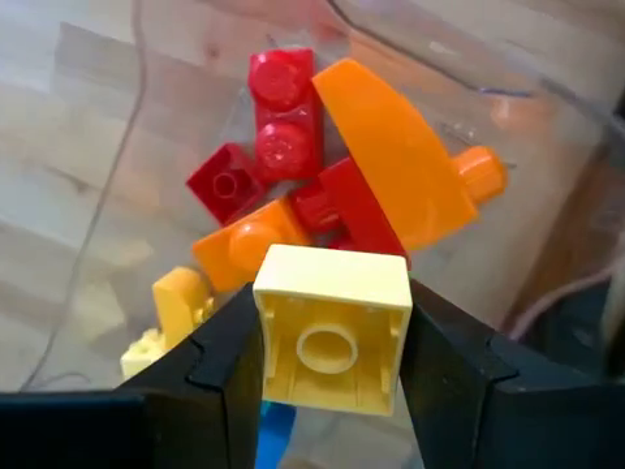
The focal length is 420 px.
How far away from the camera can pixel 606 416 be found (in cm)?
4.2

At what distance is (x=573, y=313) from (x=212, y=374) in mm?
190

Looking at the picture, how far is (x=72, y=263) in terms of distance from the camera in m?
0.276

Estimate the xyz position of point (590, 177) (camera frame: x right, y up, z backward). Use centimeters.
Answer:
(14.0, 2.9, -21.8)

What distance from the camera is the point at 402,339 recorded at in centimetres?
9.0

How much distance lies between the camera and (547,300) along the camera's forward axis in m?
0.213

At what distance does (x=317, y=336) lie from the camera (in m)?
0.095

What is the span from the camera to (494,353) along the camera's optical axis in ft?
0.226

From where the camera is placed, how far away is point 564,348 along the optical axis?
0.639ft

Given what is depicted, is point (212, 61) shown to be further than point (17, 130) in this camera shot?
No

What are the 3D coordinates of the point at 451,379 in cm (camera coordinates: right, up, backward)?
(2.3, -2.4, -7.2)

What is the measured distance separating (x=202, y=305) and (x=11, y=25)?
20.2cm

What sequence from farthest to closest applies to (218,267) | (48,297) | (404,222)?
(48,297) > (218,267) > (404,222)

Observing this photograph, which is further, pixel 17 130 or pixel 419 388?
pixel 17 130

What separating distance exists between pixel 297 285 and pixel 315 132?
0.132m

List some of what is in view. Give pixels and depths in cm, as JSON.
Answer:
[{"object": "yellow brick", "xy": [333, 331], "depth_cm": 8.9}]

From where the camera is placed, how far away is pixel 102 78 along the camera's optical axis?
0.799ft

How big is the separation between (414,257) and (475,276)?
0.116 feet
